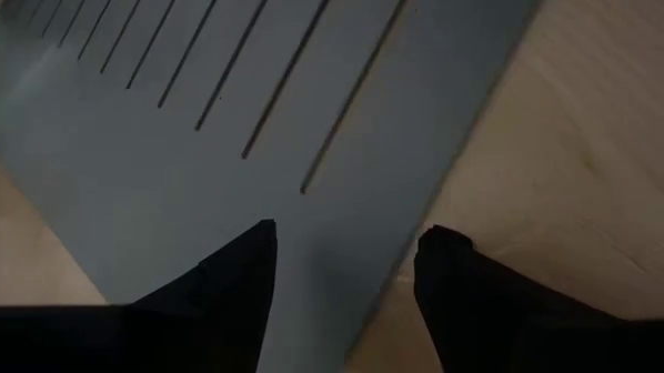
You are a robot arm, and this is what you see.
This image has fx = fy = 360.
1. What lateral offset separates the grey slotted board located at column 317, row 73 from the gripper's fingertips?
Left 0.8cm
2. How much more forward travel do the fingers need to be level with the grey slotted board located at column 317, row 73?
About 5.2cm
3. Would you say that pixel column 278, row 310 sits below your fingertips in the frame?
Yes
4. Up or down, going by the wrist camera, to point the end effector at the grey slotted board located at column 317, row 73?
Up
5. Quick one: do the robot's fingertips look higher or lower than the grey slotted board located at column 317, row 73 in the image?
Lower
